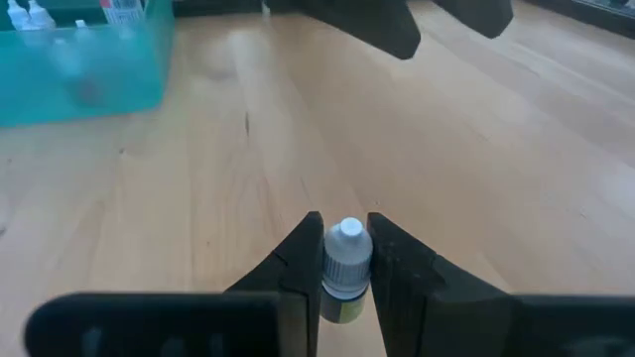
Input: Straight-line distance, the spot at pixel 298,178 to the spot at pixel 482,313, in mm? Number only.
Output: 165
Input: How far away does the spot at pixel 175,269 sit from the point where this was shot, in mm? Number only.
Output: 155
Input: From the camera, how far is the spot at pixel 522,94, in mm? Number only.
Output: 290
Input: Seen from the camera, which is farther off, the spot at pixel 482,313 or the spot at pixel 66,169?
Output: spot at pixel 66,169
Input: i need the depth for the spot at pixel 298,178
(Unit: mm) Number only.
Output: 204
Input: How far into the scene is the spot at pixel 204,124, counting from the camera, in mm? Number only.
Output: 248
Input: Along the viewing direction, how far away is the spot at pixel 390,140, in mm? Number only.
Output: 235
